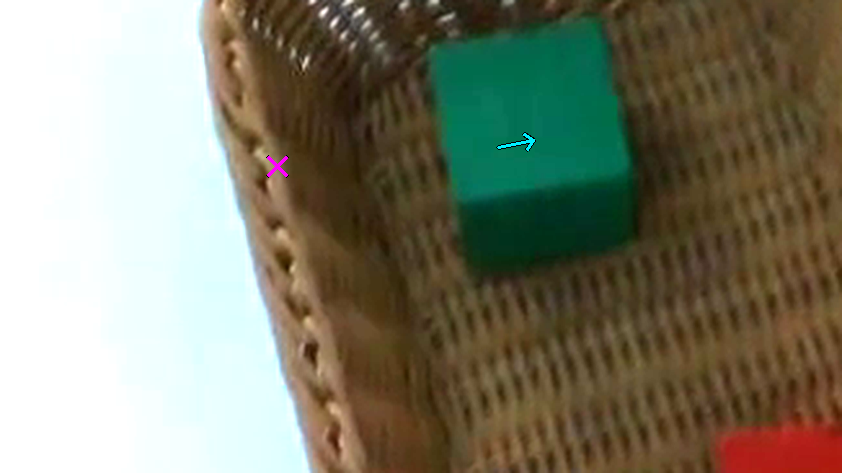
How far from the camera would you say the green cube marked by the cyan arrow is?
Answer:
41.9 centimetres.
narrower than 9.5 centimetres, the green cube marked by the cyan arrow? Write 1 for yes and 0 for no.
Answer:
1
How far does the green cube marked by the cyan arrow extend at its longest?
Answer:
6.8 centimetres.
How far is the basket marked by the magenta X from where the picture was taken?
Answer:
42.1 centimetres.
